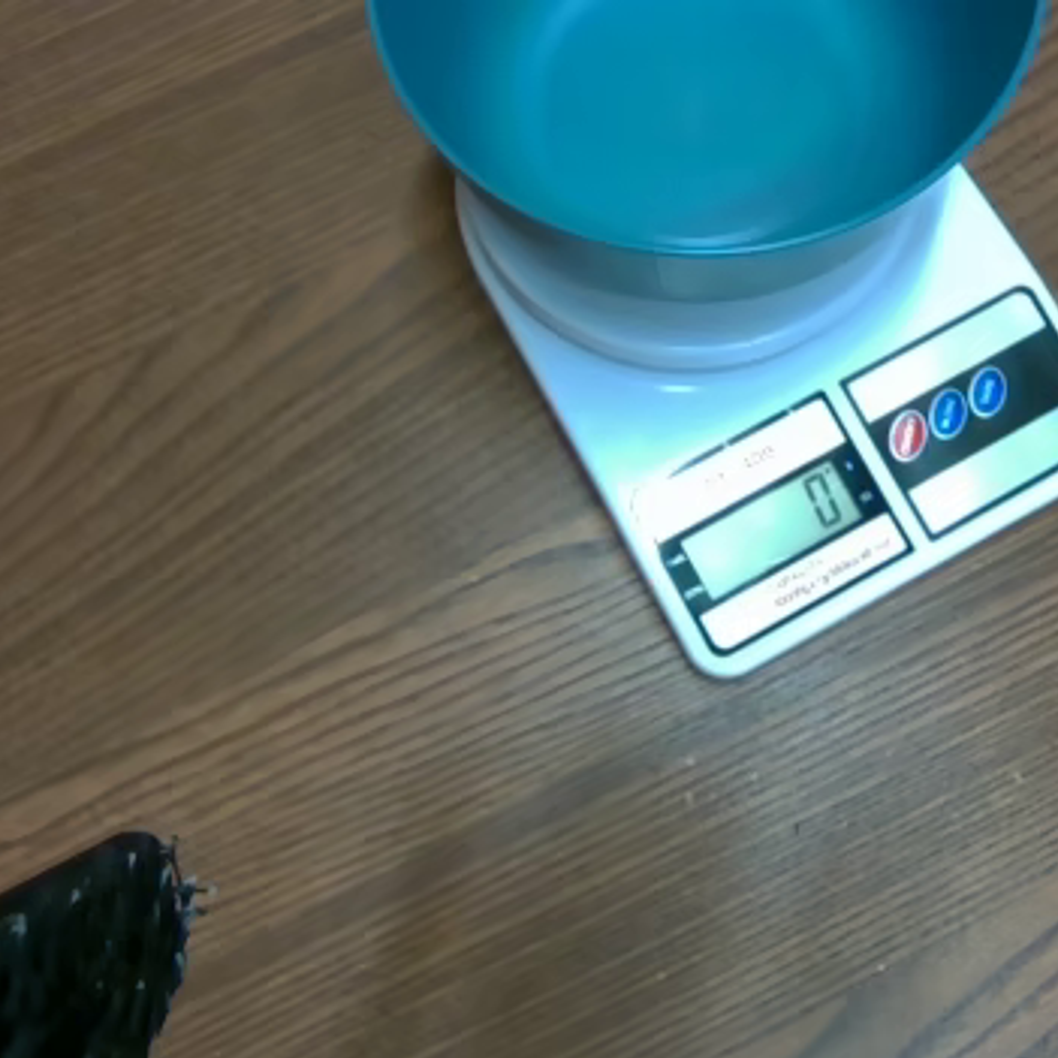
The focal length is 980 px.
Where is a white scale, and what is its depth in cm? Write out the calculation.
Pixel: (824, 426)
Edges: (575, 445), (995, 215)
Apparent size = sqrt((995 - 575)**2 + (445 - 215)**2) = 479 px
True size ~ 15.1 cm
Depth = focal length * true size / apparent size = 980 * 15.1 / 479 = 30.9 cm
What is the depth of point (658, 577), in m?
0.29
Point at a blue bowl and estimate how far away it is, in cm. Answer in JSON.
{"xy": [685, 125], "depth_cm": 29.4}
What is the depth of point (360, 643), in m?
0.30
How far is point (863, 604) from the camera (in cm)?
29.1
